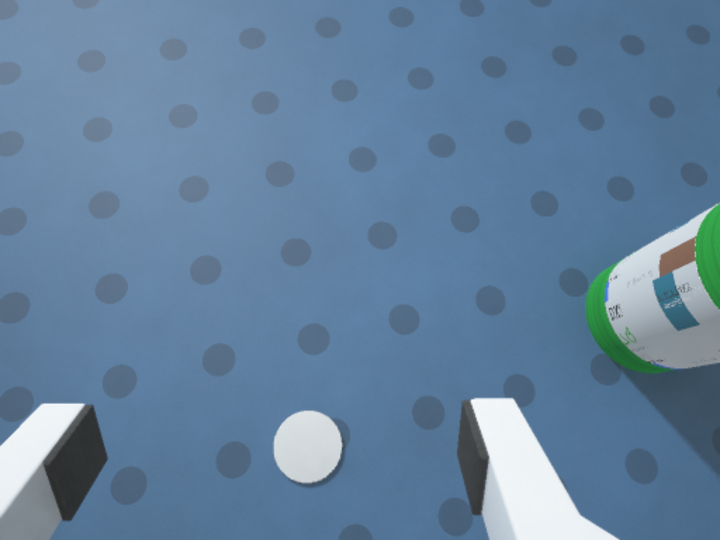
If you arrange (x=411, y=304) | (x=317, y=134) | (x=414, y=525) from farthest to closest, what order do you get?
(x=317, y=134)
(x=411, y=304)
(x=414, y=525)

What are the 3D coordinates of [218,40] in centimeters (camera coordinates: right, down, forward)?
(-6.4, -10.5, 22.6)

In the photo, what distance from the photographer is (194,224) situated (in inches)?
7.82

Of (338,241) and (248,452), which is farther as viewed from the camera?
(338,241)

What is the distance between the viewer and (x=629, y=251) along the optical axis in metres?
0.21

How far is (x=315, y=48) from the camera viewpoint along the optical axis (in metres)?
0.23

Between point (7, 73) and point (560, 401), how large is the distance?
26.5 centimetres

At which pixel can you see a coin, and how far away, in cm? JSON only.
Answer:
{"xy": [307, 446], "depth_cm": 17.4}

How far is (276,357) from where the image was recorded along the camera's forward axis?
7.26 inches

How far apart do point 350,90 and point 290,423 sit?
144 mm

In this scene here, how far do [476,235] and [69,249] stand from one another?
161 millimetres

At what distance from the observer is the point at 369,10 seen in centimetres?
23.6

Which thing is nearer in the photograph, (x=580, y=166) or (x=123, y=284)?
(x=123, y=284)

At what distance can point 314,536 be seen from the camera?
0.17 metres

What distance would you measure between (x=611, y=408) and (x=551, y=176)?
0.318ft

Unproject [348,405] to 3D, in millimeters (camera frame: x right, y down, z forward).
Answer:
(-4, 49, 181)

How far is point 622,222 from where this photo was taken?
8.25 inches

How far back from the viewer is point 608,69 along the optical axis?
0.23 metres
